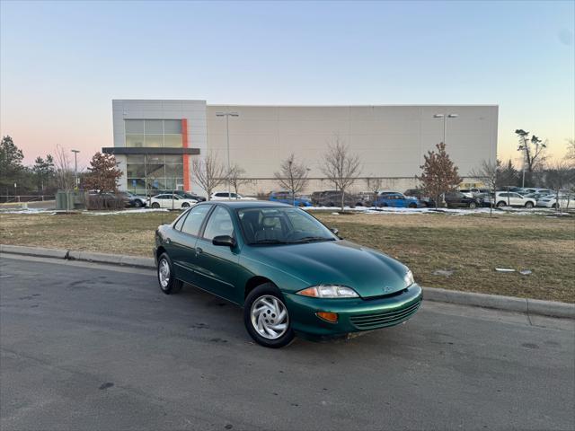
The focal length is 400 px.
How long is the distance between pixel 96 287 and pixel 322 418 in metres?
5.24

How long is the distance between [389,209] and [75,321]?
2711 centimetres

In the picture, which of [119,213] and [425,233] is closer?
[425,233]

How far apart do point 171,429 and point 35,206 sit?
48587 millimetres

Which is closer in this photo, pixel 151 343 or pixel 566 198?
pixel 151 343

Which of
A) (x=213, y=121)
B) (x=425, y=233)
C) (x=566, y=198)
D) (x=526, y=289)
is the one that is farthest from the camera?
(x=213, y=121)

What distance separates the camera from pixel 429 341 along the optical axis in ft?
14.6

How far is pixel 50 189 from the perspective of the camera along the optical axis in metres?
65.7

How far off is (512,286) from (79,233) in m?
13.0

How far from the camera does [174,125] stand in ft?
172

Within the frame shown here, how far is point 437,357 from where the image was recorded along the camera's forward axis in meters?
4.05

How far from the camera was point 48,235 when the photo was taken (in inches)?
529

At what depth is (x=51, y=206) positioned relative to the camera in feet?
142

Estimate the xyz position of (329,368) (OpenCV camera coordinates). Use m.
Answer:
(0.39, 1.42, 3.76)

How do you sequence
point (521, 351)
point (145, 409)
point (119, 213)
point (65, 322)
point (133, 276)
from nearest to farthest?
1. point (145, 409)
2. point (521, 351)
3. point (65, 322)
4. point (133, 276)
5. point (119, 213)

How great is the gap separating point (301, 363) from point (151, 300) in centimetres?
306

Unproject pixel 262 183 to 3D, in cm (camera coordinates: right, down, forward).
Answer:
(-352, -454, 5762)

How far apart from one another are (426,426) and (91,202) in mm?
30844

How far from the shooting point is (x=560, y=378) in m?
3.66

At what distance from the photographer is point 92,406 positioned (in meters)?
3.08

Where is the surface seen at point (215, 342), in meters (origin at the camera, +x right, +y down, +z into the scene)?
(-0.78, 1.38, 4.39)

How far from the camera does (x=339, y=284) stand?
151 inches

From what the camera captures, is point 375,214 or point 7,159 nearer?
point 375,214
